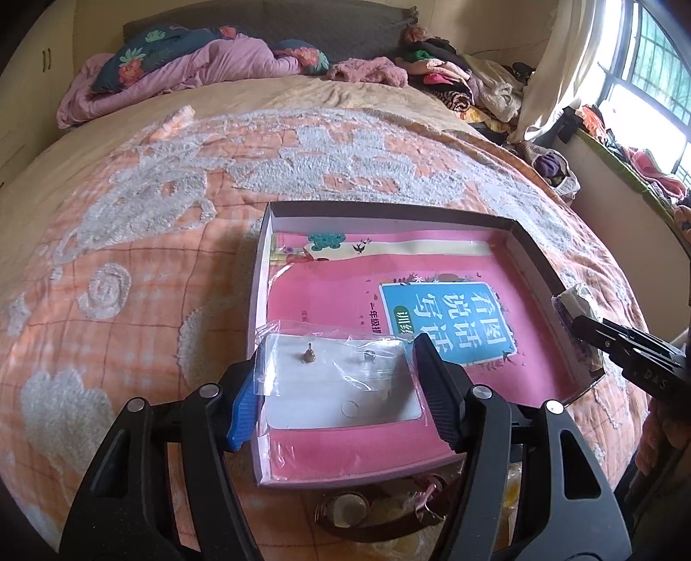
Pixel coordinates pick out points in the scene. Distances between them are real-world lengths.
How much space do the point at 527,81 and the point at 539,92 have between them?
0.168m

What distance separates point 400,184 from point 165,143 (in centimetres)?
44.8

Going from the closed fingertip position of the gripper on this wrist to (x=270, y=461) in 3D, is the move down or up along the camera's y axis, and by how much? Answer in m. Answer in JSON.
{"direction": "down", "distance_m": 0.077}

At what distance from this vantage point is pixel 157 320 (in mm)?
175

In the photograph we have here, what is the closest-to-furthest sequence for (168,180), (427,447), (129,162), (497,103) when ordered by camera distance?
(427,447) < (168,180) < (129,162) < (497,103)

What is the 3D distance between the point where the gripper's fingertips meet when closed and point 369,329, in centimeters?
7.1

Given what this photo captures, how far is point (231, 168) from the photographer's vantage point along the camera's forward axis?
12.98 inches

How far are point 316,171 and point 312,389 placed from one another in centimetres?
31.9

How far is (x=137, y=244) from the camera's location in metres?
0.209

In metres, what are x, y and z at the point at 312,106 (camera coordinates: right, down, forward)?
(-0.091, -0.464, 0.622)

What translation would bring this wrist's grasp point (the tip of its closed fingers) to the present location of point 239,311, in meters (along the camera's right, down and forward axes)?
(-0.082, -0.006, 0.065)

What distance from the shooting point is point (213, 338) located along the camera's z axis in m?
0.177

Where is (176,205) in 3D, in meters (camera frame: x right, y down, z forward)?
(-0.201, -0.084, 0.265)

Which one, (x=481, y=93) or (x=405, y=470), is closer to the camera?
(x=405, y=470)

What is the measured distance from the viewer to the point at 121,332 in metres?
0.160

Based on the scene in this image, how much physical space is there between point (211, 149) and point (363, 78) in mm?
1068

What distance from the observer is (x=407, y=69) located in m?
1.279

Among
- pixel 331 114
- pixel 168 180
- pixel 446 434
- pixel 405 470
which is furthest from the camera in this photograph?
pixel 331 114

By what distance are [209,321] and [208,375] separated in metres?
0.044

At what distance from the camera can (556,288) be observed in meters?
0.226

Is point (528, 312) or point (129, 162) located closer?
point (528, 312)

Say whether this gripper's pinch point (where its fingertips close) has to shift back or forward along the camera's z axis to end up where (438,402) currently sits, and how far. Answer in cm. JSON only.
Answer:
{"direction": "back", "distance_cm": 5.5}

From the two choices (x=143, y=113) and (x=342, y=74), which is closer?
(x=143, y=113)

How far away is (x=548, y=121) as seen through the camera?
1.069 m

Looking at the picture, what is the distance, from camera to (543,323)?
227 millimetres

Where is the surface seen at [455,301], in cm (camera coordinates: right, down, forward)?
(10.0, 2.4, 22.6)

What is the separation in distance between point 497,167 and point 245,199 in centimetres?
54.1
